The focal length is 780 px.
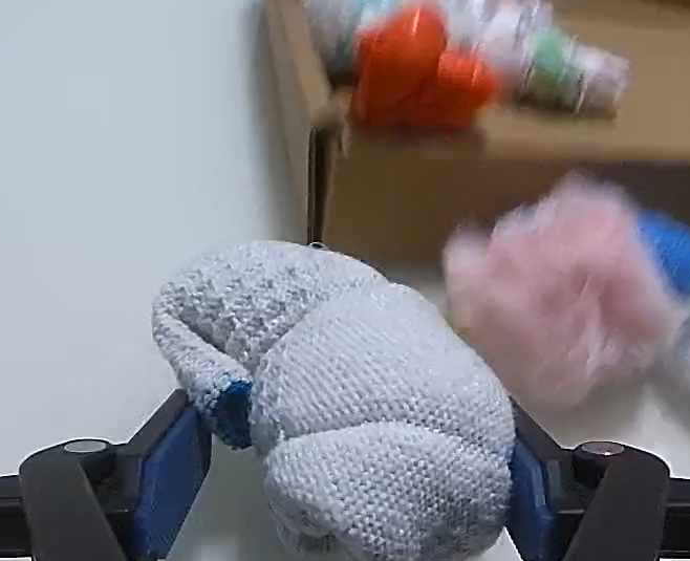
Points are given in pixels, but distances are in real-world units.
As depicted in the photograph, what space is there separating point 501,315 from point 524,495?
95 mm

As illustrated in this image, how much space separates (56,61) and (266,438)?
27.3 cm

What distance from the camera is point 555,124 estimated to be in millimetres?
329

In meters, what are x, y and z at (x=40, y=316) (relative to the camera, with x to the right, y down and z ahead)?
(-0.090, 0.011, 0.219)

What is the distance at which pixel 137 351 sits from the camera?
0.699ft

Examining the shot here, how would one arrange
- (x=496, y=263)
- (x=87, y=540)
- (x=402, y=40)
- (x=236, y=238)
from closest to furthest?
(x=87, y=540) < (x=496, y=263) < (x=236, y=238) < (x=402, y=40)

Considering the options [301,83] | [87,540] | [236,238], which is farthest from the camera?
[236,238]

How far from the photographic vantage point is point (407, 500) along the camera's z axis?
114 mm

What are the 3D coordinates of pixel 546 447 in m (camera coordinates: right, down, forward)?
(0.032, 0.027, 0.120)

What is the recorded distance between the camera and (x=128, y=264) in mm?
240

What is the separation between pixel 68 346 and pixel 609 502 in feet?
0.539

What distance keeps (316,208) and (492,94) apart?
0.105 meters

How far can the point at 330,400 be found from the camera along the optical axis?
123 mm

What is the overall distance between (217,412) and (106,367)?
0.082 meters

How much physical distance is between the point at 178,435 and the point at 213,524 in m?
0.058

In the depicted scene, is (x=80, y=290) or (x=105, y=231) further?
(x=105, y=231)

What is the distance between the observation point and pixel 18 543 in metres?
0.095

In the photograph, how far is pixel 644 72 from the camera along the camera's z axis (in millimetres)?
385

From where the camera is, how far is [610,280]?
0.645ft

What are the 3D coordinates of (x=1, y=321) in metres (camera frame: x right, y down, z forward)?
(-0.101, 0.013, 0.215)

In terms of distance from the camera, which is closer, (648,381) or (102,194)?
(648,381)

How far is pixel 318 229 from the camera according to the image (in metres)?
0.235

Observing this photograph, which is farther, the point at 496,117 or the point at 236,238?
the point at 496,117
